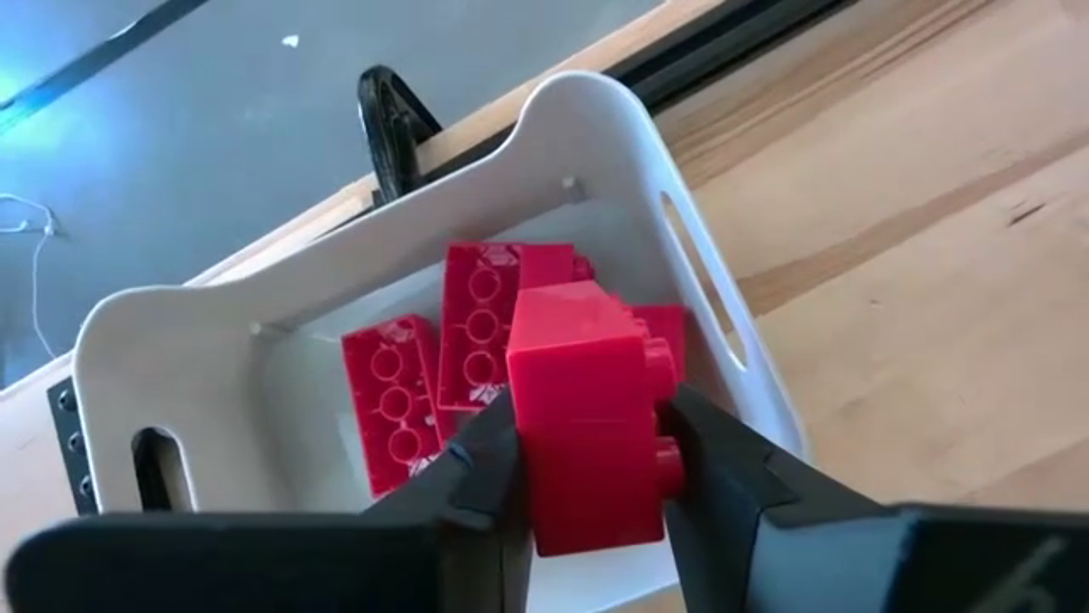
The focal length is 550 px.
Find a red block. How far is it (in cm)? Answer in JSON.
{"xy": [587, 363], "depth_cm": 7.7}
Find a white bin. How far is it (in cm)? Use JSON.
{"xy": [210, 366], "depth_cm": 22.1}
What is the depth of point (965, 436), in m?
0.196
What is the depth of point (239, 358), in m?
0.235
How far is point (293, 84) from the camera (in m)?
1.359
